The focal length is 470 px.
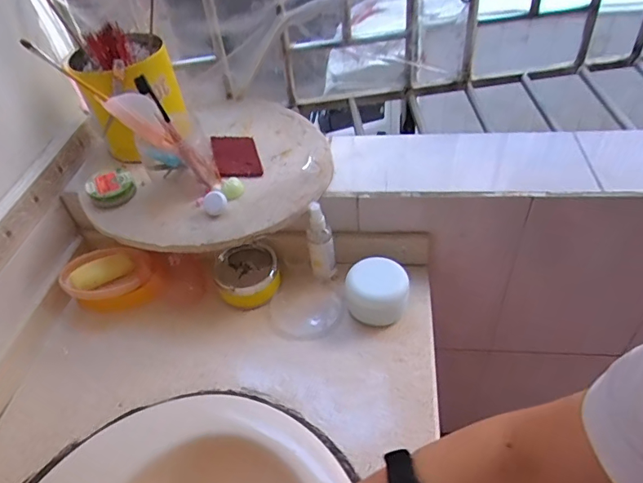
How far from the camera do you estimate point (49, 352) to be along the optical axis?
0.689 metres

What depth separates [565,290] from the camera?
0.821 m

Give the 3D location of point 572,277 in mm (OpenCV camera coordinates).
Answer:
(426, 62, 797)

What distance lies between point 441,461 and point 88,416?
1.594 ft

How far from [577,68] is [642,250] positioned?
444 mm

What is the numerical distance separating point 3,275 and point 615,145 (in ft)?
3.144

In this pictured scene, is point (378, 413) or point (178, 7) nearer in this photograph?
point (378, 413)

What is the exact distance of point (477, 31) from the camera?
3.088ft

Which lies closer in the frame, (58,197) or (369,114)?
(58,197)

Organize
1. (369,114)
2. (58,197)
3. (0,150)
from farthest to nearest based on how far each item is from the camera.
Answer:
(369,114), (58,197), (0,150)

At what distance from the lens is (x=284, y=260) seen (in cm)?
76.2

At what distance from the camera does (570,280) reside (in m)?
0.802

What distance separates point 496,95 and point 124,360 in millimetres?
877

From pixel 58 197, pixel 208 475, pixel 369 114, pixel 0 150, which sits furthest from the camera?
pixel 369 114

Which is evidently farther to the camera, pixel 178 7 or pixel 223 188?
pixel 178 7

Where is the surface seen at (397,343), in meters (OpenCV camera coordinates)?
(0.108, 0.144, 0.665)

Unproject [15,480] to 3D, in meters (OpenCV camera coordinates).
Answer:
(-0.372, 0.292, 0.571)

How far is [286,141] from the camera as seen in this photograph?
79.7 centimetres

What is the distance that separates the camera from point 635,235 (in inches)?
28.10

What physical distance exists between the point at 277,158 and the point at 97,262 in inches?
12.81

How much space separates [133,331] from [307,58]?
0.592 metres

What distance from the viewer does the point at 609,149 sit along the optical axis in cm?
78.0

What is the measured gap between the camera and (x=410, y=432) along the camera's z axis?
579 mm
